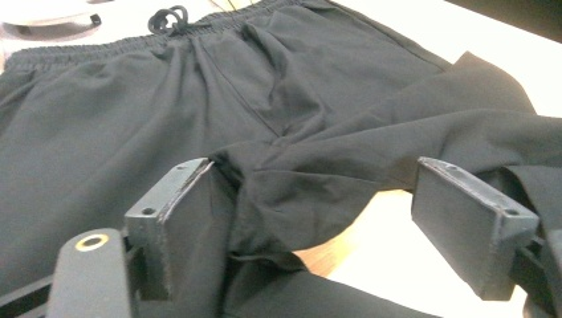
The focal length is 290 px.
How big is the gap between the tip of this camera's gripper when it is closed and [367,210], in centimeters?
10.0

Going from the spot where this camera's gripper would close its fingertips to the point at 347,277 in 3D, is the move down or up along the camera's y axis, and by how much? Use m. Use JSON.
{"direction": "down", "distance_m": 0.062}

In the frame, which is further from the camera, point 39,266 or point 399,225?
point 399,225

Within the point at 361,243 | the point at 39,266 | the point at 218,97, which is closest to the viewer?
the point at 39,266

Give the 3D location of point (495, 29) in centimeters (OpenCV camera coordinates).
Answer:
(29.2, -17.7, 38.9)

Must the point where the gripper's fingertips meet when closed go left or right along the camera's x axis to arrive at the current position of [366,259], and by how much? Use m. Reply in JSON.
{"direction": "right", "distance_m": 0.042}

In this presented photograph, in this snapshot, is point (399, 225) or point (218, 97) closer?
point (399, 225)

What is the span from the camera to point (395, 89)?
0.906 ft

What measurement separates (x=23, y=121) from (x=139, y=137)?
105 mm

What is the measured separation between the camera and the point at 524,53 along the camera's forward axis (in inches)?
13.87

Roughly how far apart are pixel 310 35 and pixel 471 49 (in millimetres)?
203

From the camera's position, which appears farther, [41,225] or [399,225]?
[399,225]

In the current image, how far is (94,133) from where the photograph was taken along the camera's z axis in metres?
0.219

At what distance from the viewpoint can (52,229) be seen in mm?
148

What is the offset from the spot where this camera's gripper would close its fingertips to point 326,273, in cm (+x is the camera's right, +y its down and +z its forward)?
(1.7, 6.0, 5.5)

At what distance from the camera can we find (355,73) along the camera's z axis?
28.9cm

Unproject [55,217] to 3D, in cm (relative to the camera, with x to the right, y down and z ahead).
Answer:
(-12.0, 3.1, 15.1)

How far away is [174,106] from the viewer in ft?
0.733

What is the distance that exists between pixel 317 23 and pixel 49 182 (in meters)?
0.305

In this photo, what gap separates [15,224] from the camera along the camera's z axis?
170mm

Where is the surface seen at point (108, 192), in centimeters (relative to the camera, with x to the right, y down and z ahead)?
(-10.2, 2.0, 16.9)

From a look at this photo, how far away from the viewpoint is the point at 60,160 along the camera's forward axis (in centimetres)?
20.0

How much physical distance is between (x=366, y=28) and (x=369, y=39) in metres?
0.024

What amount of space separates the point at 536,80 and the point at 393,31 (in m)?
0.165

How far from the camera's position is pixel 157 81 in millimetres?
254

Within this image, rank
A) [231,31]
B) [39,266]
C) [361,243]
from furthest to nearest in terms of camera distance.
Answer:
[231,31] → [361,243] → [39,266]

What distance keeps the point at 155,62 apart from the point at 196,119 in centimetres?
8.9
